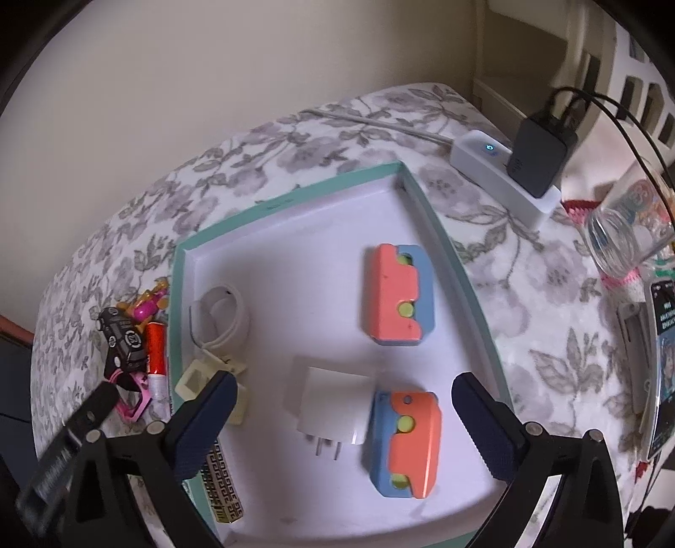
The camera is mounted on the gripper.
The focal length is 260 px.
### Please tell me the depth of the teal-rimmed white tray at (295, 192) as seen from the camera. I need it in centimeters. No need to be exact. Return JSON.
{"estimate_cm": 21}

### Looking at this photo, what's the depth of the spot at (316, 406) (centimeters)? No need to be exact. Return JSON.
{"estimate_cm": 15}

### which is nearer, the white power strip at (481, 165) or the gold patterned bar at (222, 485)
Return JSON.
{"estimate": "gold patterned bar"}

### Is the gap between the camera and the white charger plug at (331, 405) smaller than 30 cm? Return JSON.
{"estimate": true}

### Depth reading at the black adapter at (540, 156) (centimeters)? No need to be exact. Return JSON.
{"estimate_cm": 13}

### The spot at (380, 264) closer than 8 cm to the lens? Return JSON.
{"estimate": false}

